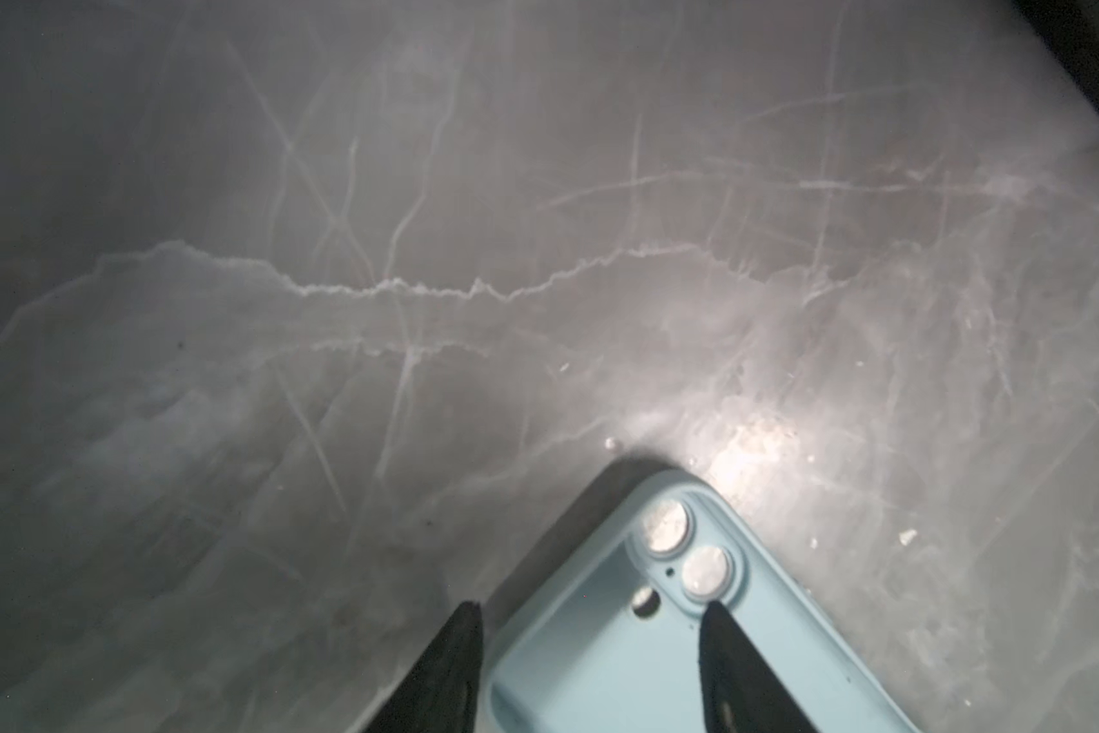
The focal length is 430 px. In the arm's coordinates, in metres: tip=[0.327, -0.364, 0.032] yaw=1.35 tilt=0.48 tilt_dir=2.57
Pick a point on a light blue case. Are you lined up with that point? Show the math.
Light blue case: at (590, 686)
Spot straight below the gripper: (577, 590)
Gap right in the picture ≈ 0.005 m
Gap up in the picture ≈ -0.026 m
Picture right, in the arm's axes = (cos(yaw), sin(yaw)) = (cos(1.35), sin(1.35)) = (0.219, 0.976)
Picture up, in the arm's axes = (-sin(yaw), cos(yaw)) = (-0.976, 0.219)
Move = gap right × picture right + gap up × picture up = 0.005 × (0.219, 0.976) + (-0.026) × (-0.976, 0.219) = (0.026, -0.001) m
Goal = tip + move = (0.327, -0.364) + (0.026, -0.001) = (0.353, -0.365) m
Length of the move = √(0.026² + (-0.001)²) = 0.026 m
Lined up (within 0.02 m)? 0.026 ≥ 0.02, so no
